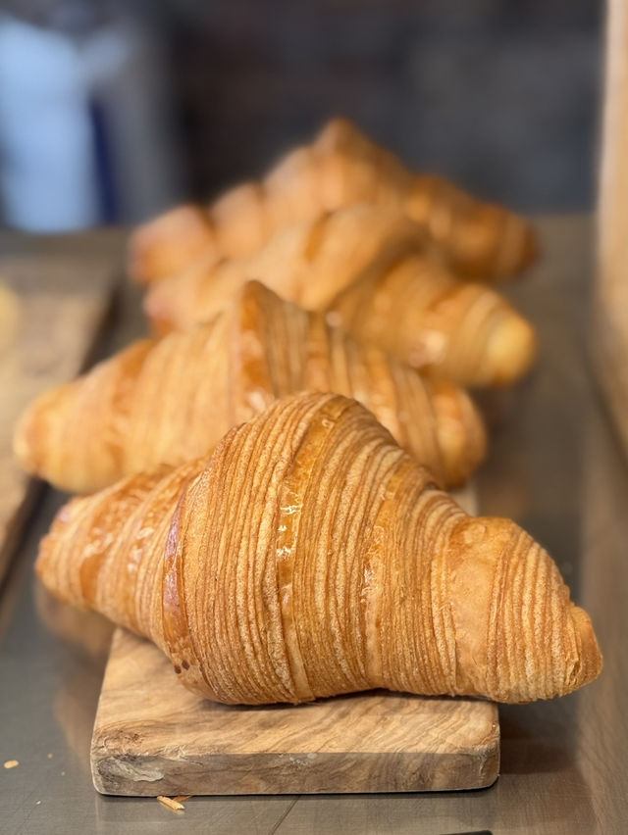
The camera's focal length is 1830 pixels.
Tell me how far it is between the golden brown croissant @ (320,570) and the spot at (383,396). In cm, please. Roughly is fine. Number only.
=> 13
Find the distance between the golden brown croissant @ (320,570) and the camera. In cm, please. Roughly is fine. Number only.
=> 52
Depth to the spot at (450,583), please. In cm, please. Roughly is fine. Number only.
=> 52
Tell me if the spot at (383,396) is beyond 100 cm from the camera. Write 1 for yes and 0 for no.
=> 0
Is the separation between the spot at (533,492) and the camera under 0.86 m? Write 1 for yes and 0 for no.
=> 1
